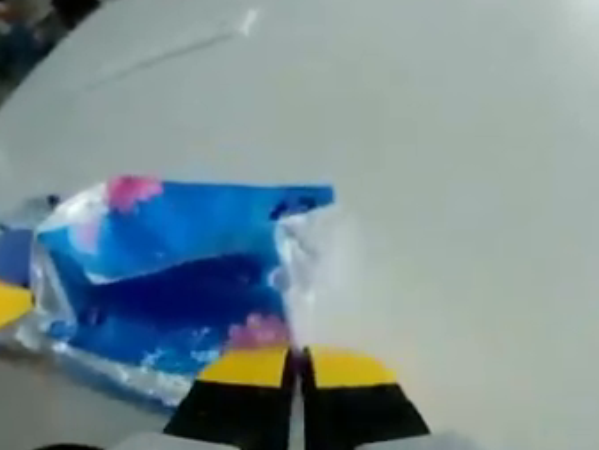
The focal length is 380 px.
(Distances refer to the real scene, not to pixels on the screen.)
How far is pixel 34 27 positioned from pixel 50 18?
236 mm

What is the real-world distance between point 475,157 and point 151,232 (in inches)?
5.85

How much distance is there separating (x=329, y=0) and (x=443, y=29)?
132 millimetres

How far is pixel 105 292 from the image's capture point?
0.15 meters

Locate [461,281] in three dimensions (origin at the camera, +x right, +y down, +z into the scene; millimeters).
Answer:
(58, 22, 126)

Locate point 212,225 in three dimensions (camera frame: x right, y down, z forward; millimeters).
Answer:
(-37, 0, 156)

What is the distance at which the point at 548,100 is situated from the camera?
15.3 centimetres

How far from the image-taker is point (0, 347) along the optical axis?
0.621ft

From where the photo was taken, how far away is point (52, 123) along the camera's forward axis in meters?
0.39

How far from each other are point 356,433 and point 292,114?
181mm

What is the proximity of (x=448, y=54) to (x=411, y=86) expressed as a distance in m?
0.04

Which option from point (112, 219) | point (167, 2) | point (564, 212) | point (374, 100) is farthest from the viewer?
point (167, 2)

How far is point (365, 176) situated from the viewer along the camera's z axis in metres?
0.17

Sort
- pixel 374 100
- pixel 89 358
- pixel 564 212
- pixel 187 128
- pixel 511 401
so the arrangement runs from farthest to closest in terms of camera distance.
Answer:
pixel 187 128, pixel 374 100, pixel 89 358, pixel 564 212, pixel 511 401

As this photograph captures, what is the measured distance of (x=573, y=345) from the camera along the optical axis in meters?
0.10

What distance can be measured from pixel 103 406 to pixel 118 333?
0.04m

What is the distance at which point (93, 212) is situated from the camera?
172mm

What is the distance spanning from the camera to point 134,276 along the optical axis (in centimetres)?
14.8

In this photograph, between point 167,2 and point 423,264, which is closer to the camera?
point 423,264

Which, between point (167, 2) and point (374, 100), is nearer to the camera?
point (374, 100)

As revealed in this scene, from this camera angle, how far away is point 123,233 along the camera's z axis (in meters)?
0.16

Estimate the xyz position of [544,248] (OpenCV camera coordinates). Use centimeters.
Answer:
(9.1, 1.1, 11.9)
